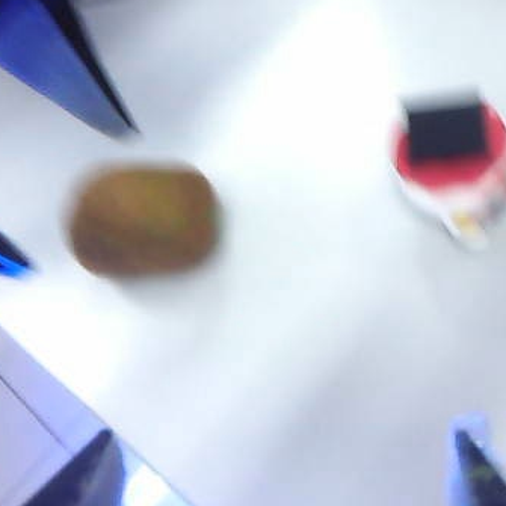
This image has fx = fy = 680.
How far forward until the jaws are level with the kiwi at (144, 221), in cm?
18.5
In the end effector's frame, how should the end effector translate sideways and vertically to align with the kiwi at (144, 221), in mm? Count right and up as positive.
(-86, -99)
